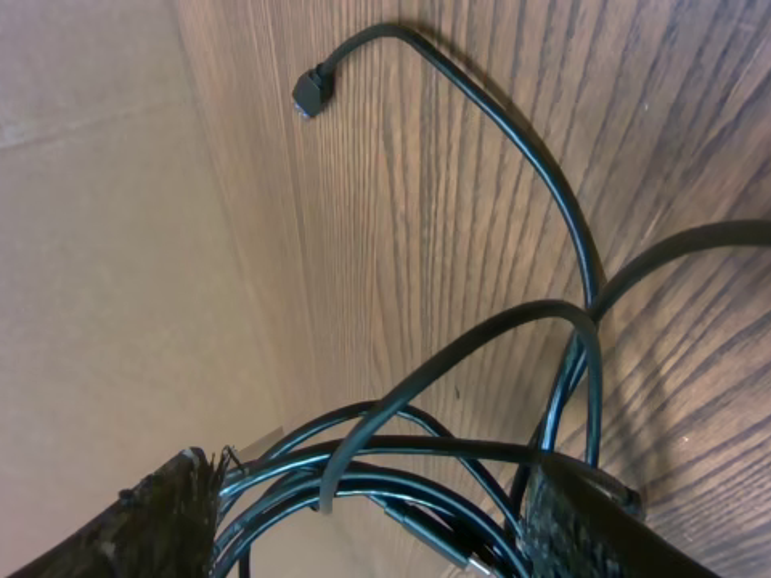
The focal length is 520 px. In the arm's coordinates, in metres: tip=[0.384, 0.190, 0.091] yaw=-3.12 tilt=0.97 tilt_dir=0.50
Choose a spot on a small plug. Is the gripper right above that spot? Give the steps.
Small plug: pixel (314, 87)
Going straight down, the gripper lands at: (683, 249)
Gap right in the picture ≈ -0.175 m
Gap up in the picture ≈ -0.022 m (measured parallel to the ground, though from here the point appears above the landing spot)
Picture right, in the arm's axes = (cos(yaw), sin(yaw)) = (cos(-3.12), sin(-3.12)) = (-1.000, -0.022)
Picture up, in the arm's axes = (-sin(yaw), cos(yaw)) = (0.022, -1.000)
Move = gap right * picture right + gap up * picture up = -0.175 * (-1.000, -0.022) + (-0.022) * (0.022, -1.000) = (0.175, 0.026) m
Goal = tip + move = (0.384, 0.190) + (0.175, 0.026) = (0.559, 0.216) m
Length of the move = sqrt(0.175^2 + 0.026^2) = 0.177 m
Lined up (within 0.02 m)? 0.177 >= 0.02, so no
